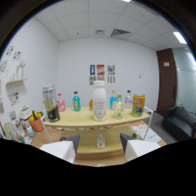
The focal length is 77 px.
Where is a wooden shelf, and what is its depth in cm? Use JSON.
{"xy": [83, 122], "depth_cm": 28.2}
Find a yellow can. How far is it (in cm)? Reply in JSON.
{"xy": [138, 105], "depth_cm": 27.7}
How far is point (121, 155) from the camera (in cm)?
40.2
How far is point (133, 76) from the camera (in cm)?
209.0
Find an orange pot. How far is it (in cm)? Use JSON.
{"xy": [36, 124], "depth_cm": 55.6}
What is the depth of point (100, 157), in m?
0.397
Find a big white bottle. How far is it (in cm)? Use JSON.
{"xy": [99, 103], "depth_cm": 26.4}
